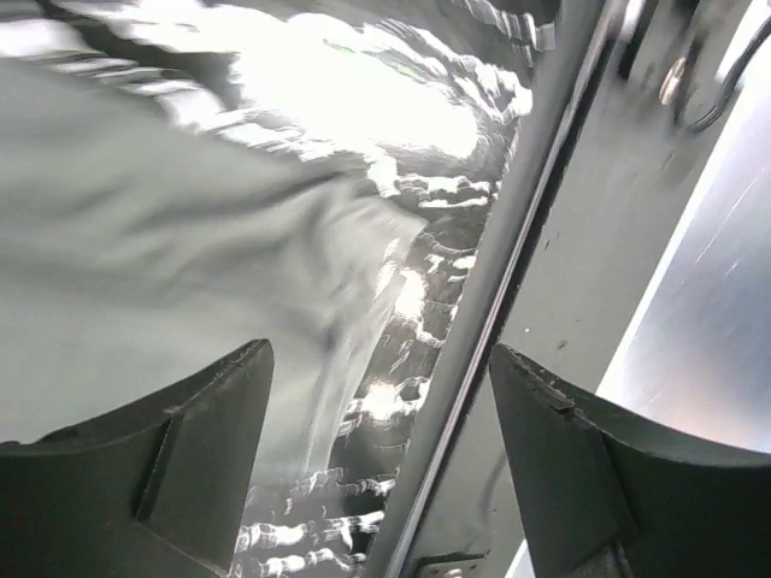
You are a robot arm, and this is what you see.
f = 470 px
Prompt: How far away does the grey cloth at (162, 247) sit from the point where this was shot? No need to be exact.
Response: 26 centimeters

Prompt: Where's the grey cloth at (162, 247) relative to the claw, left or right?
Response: left

